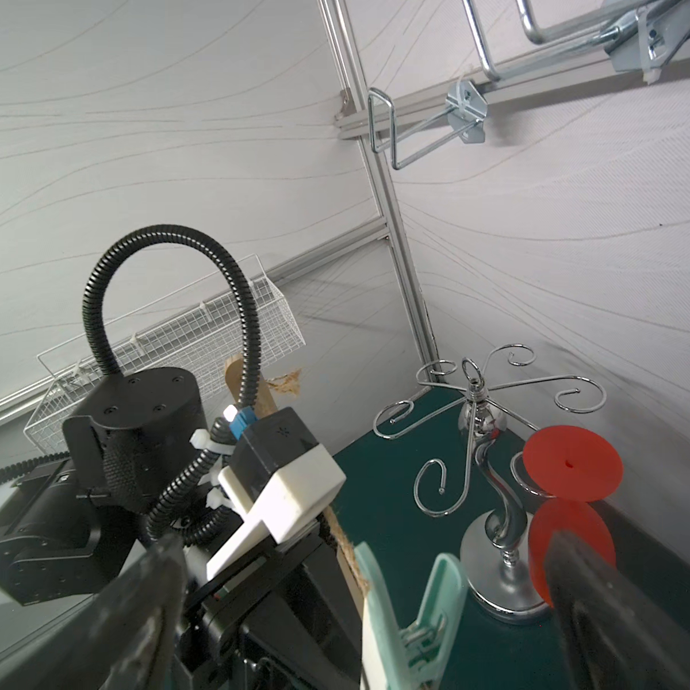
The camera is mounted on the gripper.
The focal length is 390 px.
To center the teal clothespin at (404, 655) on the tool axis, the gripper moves 1.3 cm right and 5.3 cm down.
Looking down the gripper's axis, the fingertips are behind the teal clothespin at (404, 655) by 0.6 cm.
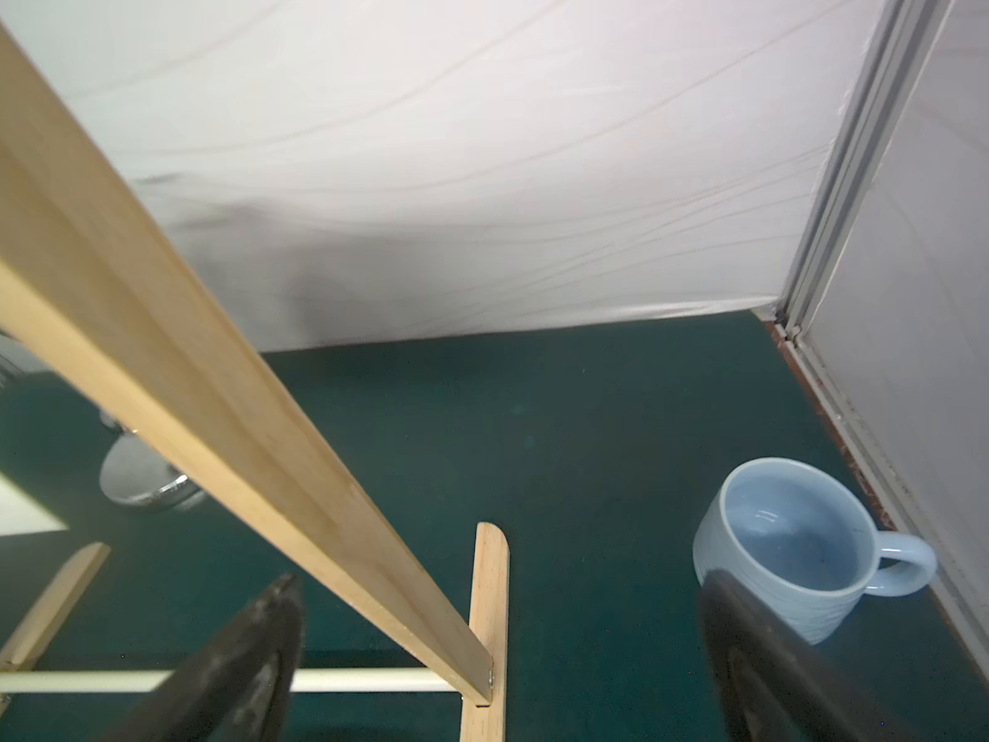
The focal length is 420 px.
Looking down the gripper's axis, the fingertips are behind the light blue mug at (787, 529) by 18.1 cm.
